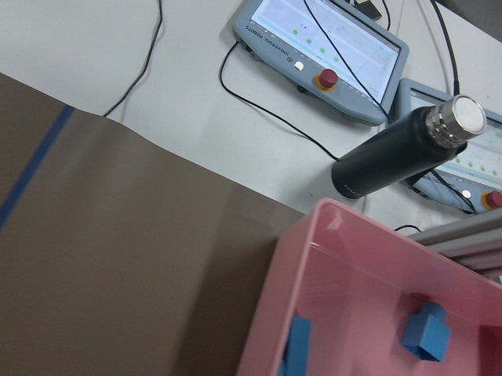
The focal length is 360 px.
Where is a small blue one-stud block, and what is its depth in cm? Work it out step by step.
Location: (426, 338)
Opposite edges: (419, 358), (437, 304)
Apparent size = sqrt((437 - 419)^2 + (358 - 304)^2) = 57 px
Real size ≈ 6.1 cm
Distance from the camera = focal length * real size / apparent size = 360 * 6.1 / 57 = 38.5 cm
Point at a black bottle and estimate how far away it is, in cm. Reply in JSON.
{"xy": [431, 135], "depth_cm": 41.3}
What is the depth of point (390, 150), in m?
0.460
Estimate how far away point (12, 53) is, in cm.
48.0
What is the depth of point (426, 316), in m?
0.392
